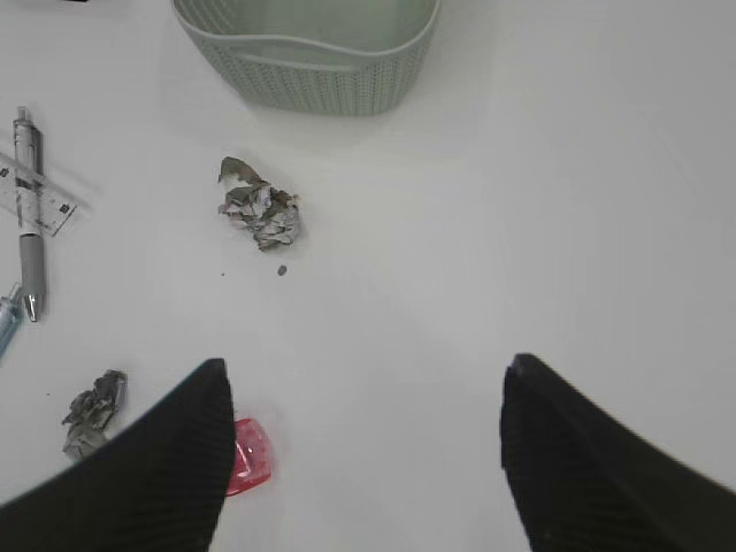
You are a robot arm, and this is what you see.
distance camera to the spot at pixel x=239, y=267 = 361 millimetres.
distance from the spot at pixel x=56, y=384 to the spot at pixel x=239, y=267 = 128 millimetres.
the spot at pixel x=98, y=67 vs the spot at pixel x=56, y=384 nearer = The spot at pixel x=56, y=384.
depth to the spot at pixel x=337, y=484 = 326 millimetres.
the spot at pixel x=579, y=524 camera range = 83 millimetres.
